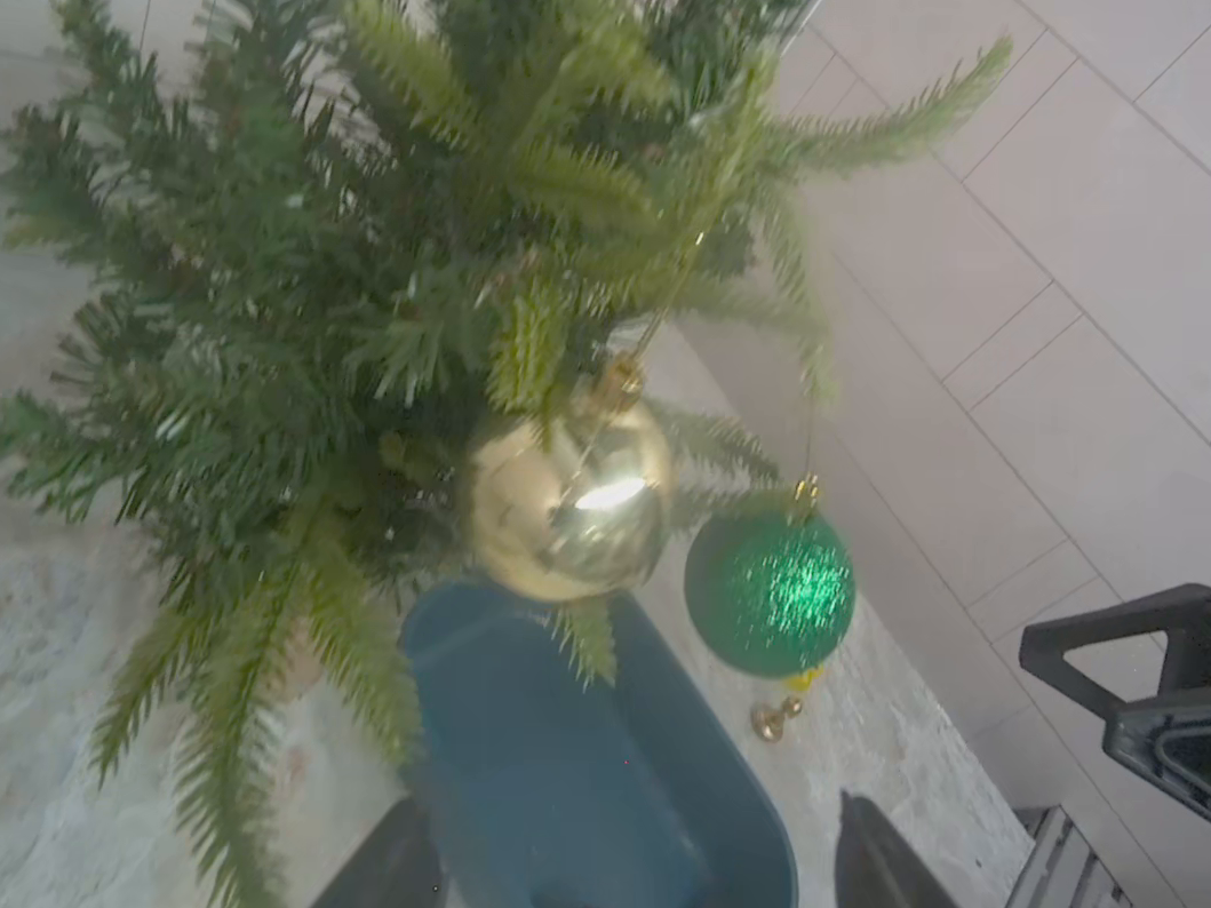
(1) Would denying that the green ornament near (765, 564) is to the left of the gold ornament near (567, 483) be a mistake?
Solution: No.
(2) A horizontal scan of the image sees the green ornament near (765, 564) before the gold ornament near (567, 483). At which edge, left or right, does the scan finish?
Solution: Left.
